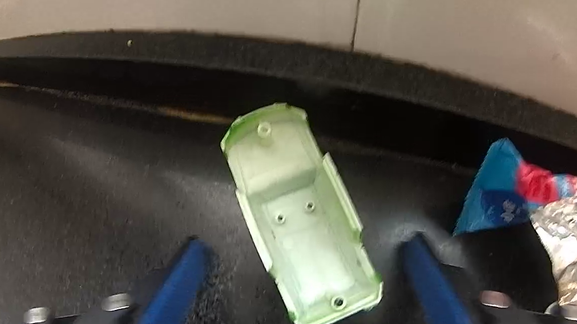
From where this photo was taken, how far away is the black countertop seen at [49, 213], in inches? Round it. 5 in
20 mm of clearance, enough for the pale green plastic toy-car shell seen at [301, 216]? nope
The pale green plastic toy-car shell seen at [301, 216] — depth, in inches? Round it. 4 in
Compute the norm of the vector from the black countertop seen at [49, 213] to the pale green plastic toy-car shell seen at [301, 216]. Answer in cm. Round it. 14 cm
